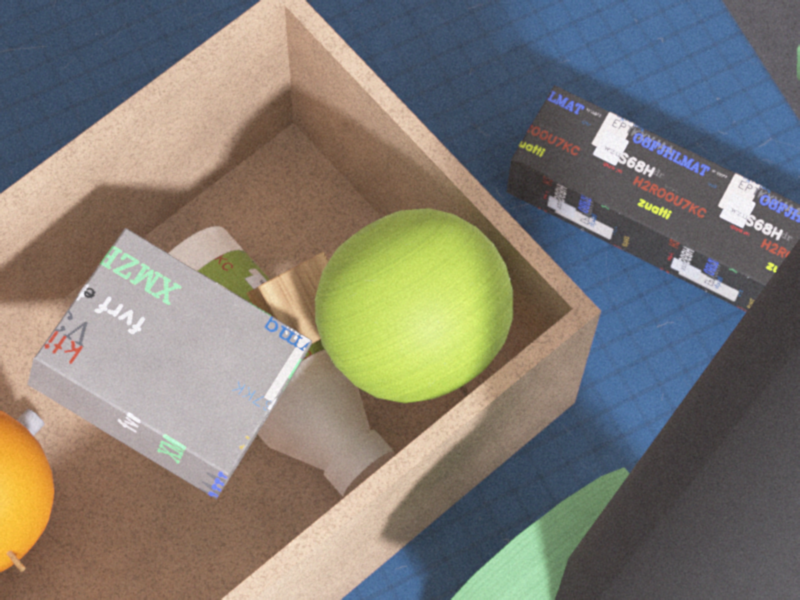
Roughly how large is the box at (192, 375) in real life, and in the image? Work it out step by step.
Real size: about 9.2 cm
Edge pixels: (72, 303), (265, 420)
Apparent size = sqrt((265 - 72)^2 + (420 - 303)^2) = 226 px
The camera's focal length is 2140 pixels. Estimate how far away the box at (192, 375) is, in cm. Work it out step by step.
Depth = focal length * real size / apparent size = 2140 * 9.2 / 226 = 87.1 cm
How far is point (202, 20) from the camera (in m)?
1.052
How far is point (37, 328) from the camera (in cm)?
99.0
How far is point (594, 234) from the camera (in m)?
1.011
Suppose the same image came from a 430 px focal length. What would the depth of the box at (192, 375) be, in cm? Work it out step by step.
Depth = focal length * real size / apparent size = 430 * 9.2 / 226 = 17.5 cm
